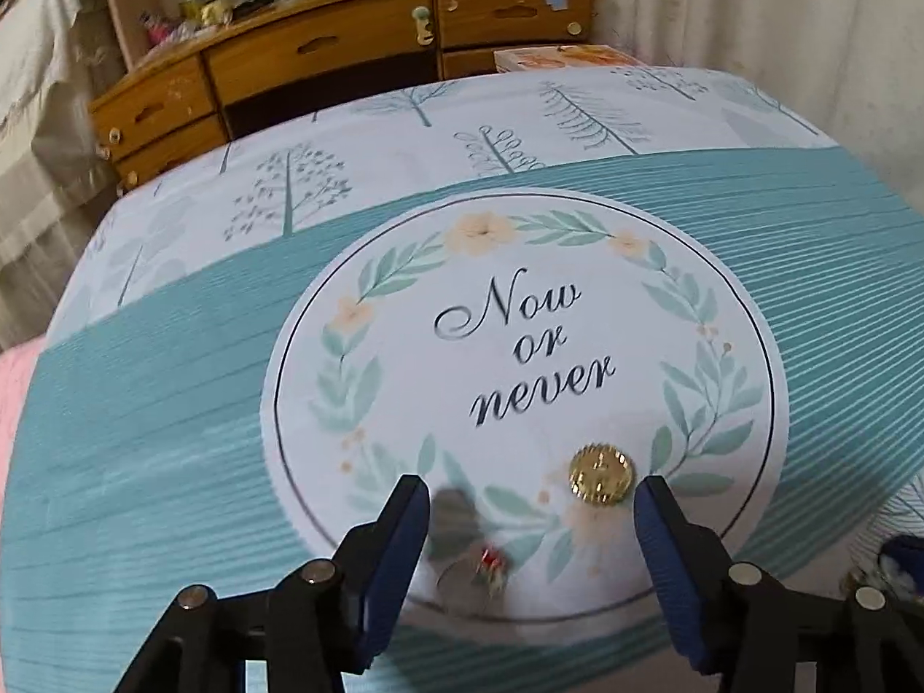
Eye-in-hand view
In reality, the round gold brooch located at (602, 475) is 2.1 centimeters wide.
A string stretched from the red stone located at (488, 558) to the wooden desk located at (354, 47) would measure 97.1 centimeters.
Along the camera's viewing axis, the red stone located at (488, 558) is 12.2 centimeters out.
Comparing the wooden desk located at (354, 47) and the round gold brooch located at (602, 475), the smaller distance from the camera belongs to the round gold brooch.
